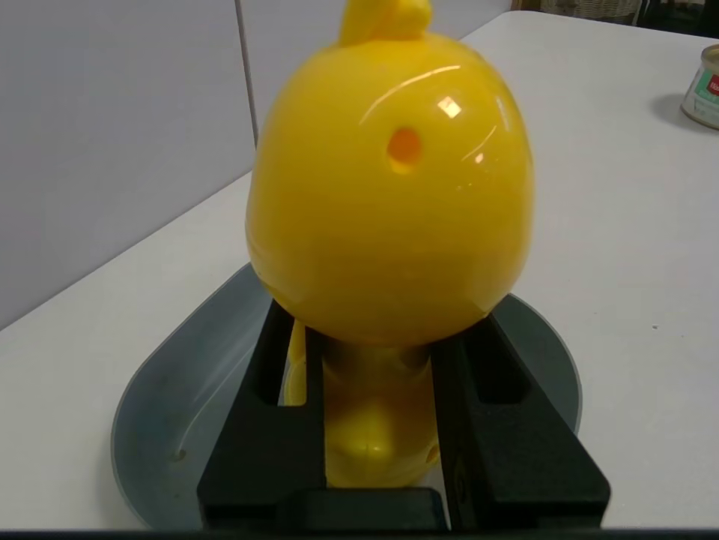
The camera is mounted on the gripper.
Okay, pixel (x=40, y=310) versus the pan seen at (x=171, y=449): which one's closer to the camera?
pan seen at (x=171, y=449)

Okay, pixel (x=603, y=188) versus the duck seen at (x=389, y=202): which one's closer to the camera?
duck seen at (x=389, y=202)

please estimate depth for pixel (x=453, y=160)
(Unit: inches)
2.9

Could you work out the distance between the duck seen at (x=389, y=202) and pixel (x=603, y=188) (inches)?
10.2

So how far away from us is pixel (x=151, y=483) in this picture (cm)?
13.8

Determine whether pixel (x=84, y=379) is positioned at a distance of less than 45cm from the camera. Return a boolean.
True

